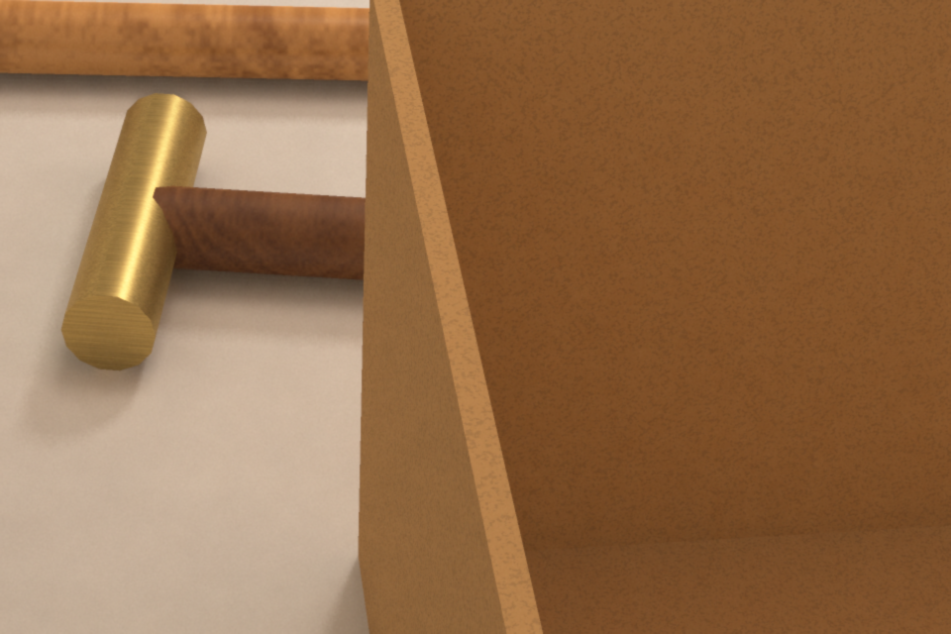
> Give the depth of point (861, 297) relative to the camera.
59.8 centimetres
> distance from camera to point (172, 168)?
73.5 centimetres
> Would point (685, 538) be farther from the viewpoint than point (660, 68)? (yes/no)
yes
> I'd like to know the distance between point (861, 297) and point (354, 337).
17.3 centimetres
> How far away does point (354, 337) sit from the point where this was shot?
71.0 centimetres
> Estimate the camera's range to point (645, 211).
57.3 centimetres
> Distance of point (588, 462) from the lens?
61.8 centimetres
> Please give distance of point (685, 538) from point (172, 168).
20.5 centimetres
